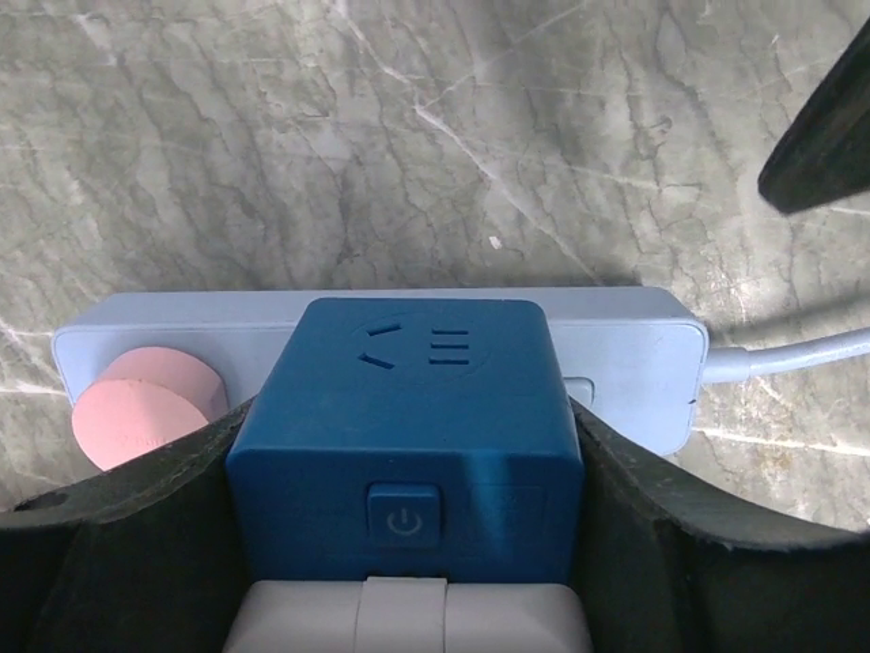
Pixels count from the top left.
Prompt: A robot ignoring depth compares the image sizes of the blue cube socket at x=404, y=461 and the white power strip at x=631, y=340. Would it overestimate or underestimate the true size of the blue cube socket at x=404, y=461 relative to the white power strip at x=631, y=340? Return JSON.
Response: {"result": "overestimate"}

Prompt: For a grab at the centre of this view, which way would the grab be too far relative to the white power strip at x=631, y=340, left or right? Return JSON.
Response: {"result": "left"}

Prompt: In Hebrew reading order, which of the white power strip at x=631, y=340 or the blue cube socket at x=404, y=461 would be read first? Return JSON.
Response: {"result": "the white power strip"}

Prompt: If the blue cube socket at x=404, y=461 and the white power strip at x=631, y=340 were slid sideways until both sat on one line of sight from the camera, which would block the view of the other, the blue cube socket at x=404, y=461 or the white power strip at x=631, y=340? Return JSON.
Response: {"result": "the blue cube socket"}

